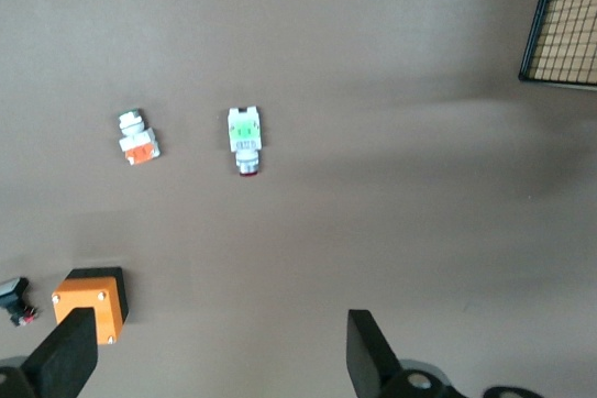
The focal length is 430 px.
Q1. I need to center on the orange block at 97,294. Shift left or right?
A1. left

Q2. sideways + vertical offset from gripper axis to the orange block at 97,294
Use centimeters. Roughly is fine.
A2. left: 18 and down: 12

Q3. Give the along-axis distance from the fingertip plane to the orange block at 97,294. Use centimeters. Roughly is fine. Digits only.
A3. 35

